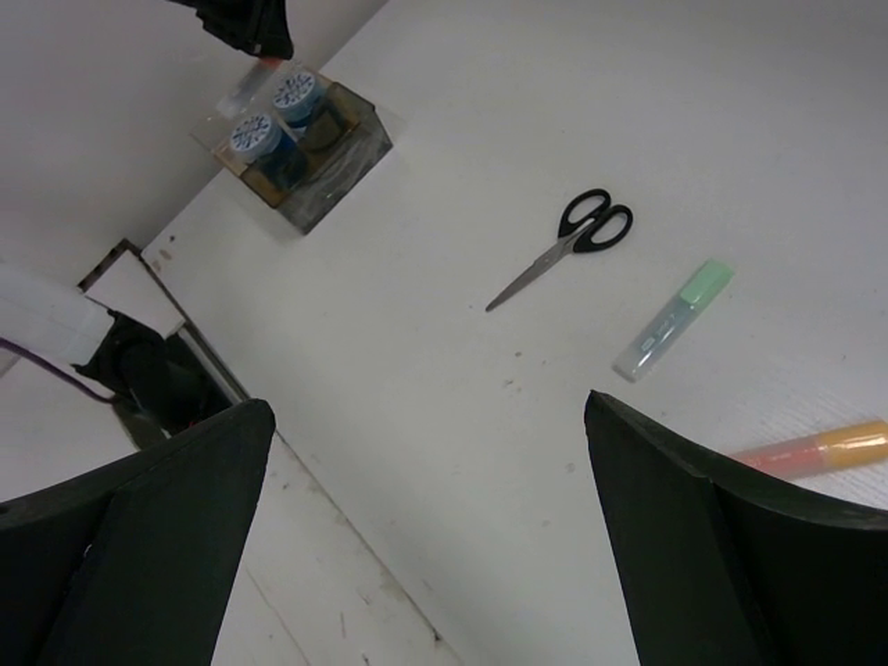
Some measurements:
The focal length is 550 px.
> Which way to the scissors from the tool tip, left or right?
right
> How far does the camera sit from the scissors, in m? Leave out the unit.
0.507
